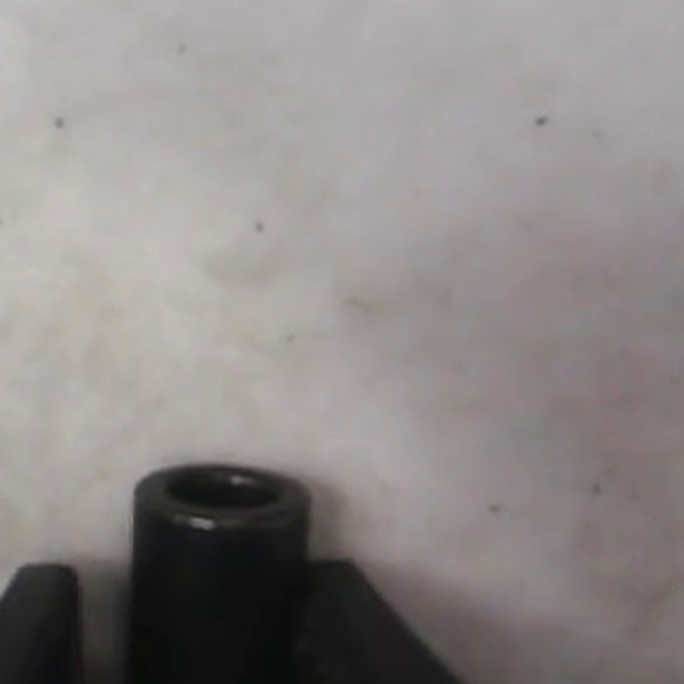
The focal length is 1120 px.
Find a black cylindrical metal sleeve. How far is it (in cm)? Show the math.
Position in the image: (214, 682)
Edges: (127, 650), (292, 660)
Size in pixels = √((292 − 127)² + (660 − 650)²) = 165 px
Real size ≈ 1.6 cm
Distance = focal length × real size / size in pixels = 1120 × 1.6 / 165 = 10.9 cm
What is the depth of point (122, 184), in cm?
11.5
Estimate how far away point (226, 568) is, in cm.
10.5
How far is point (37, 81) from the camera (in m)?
0.114
